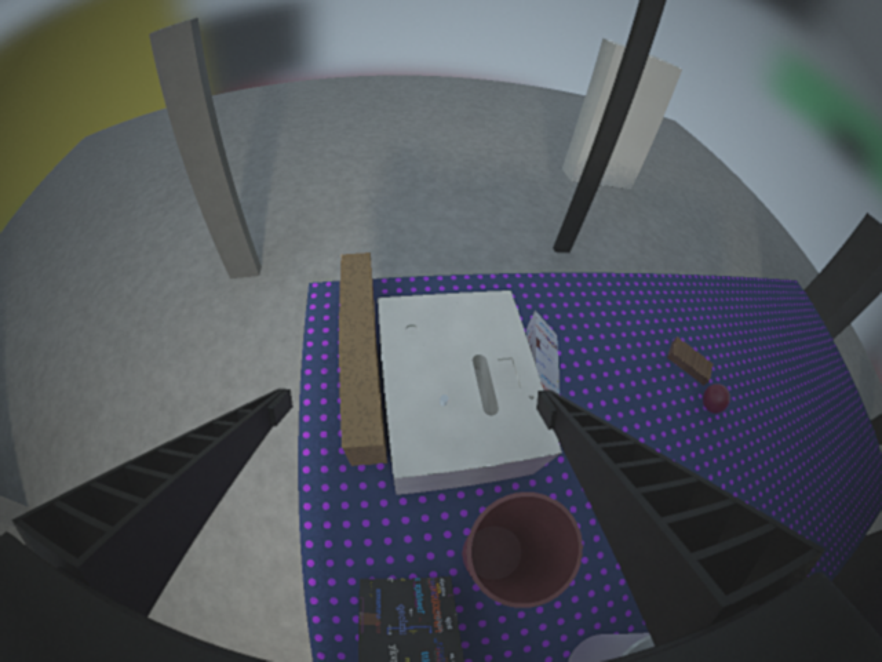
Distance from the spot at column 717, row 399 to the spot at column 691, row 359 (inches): 3
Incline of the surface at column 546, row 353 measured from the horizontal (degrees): 44
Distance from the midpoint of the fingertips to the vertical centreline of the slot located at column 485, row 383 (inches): 4
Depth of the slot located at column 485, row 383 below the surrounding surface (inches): 1
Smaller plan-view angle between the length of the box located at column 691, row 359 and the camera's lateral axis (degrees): 39
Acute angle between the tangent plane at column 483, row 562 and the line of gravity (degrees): 90
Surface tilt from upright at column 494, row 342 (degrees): 90
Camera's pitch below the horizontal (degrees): 54
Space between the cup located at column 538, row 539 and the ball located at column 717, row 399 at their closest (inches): 12
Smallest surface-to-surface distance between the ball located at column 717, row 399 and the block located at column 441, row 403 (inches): 10
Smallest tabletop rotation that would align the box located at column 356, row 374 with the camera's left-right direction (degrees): 81
